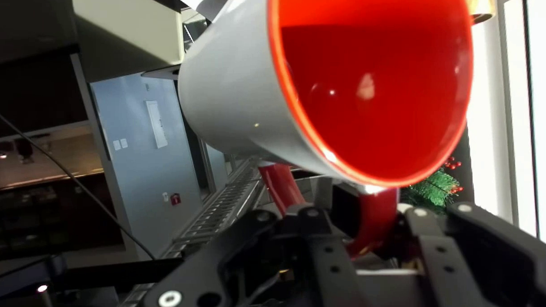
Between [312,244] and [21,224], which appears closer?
[312,244]

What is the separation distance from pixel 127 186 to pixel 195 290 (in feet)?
15.002

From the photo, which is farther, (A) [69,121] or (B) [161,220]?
(B) [161,220]

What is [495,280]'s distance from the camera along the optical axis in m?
0.108

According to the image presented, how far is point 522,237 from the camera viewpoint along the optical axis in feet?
0.341

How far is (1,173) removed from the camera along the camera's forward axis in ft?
14.938

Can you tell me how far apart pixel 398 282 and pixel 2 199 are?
5944 mm

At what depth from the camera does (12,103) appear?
410.3 cm

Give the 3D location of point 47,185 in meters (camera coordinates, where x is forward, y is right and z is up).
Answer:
(4.581, -3.119, -0.448)

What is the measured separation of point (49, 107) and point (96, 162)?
0.862 metres

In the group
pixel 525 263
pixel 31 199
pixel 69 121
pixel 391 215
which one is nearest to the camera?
pixel 525 263

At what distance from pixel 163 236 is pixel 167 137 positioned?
1.458m

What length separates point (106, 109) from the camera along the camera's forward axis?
4042 millimetres

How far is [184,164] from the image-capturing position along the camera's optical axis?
529.9 centimetres

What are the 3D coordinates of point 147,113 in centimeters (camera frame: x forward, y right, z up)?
(465.2, -177.0, 55.7)

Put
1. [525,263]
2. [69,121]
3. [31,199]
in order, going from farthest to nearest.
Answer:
[31,199]
[69,121]
[525,263]

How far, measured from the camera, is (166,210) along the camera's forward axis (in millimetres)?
4855

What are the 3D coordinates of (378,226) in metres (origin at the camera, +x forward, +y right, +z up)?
(0.131, 0.042, -0.029)

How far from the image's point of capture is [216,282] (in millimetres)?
91

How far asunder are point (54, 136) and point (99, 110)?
0.833 m

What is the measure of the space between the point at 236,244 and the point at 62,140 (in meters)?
4.929

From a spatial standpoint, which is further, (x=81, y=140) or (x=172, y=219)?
(x=172, y=219)

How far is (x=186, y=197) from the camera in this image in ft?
17.367
